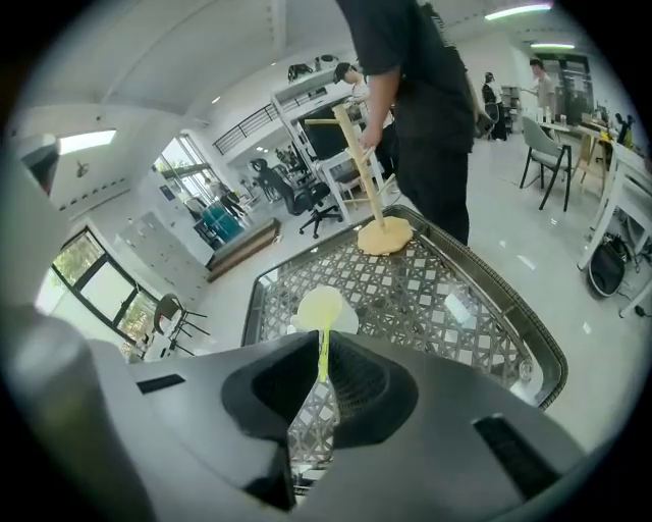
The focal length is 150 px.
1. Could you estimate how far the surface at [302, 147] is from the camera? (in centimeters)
181.7 centimeters
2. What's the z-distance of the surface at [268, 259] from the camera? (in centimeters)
210.9 centimeters
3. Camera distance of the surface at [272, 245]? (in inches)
92.4 inches
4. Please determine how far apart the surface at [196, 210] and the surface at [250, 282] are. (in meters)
3.360 meters
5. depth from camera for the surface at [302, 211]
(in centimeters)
182.8 centimeters
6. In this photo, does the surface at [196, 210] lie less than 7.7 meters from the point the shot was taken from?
Yep
